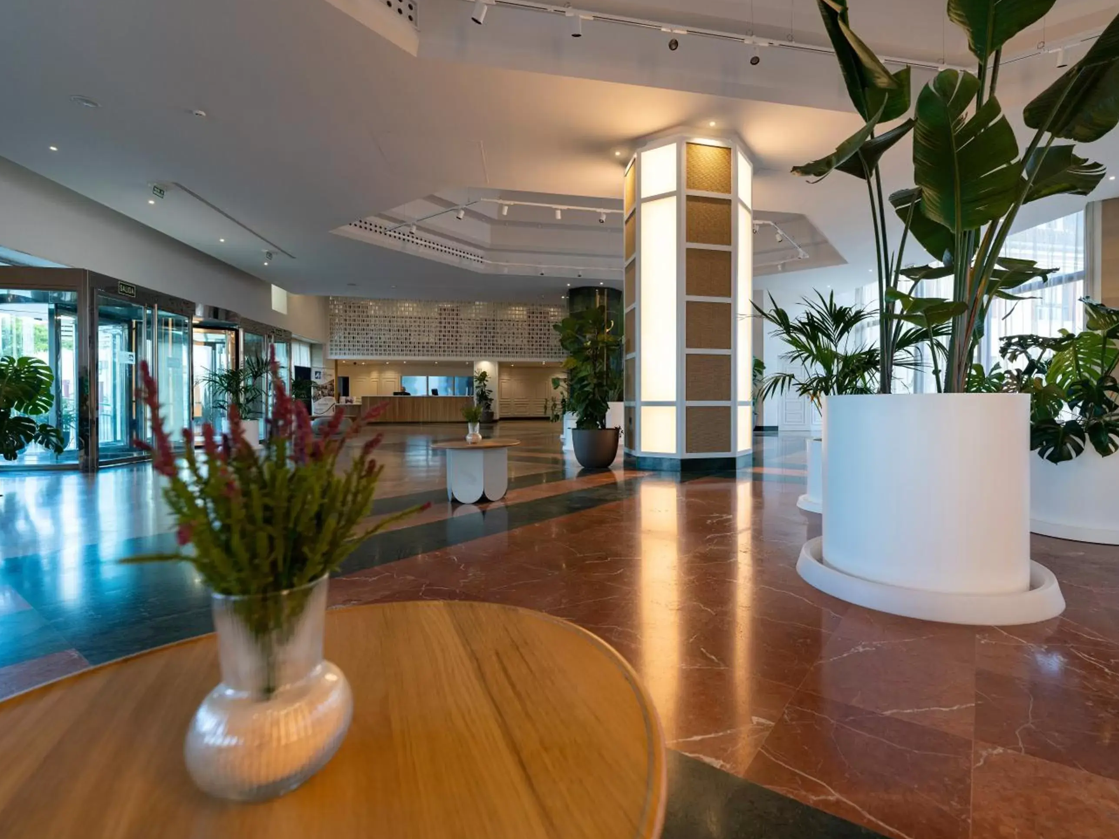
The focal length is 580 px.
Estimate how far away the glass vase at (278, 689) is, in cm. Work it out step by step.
Edges: (266, 594), (266, 799)
Physical span ≈ 22.8 cm
Span in the image = 799 - 594 = 205 px
Depth = focal length × physical span / span in the image = 580 × 22.8 / 205 = 64.5 cm
